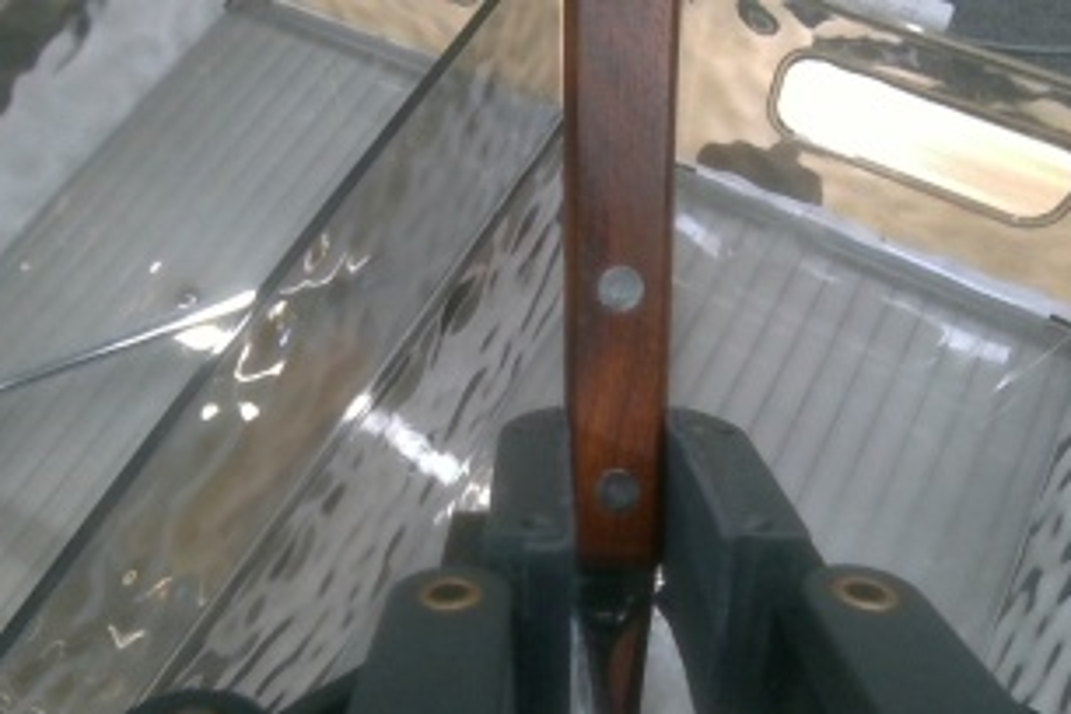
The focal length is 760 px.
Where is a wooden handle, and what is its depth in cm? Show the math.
Location: (617, 134)
Endpoints: (567, 282), (668, 286)
Size in the image = √((668 − 567)² + (286 − 282)²) = 101 px
Physical size ≈ 1.1 cm
Distance = focal length × physical size ÷ size in the image = 760 × 1.1 ÷ 101 = 8.3 cm
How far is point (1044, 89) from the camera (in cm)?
18.2
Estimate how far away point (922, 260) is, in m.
0.243
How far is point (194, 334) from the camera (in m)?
0.247
